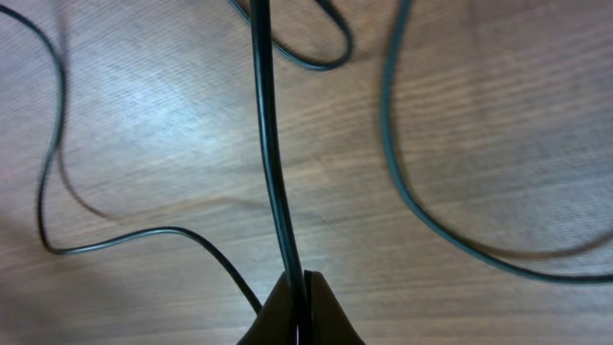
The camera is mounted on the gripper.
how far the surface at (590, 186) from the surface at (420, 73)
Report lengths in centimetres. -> The distance is about 8.6 cm.
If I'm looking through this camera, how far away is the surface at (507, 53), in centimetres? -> Somewhere near 12.1 cm.
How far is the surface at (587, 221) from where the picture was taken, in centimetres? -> 13.4 cm from the camera.
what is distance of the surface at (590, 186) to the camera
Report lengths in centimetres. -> Approximately 12.9 cm.
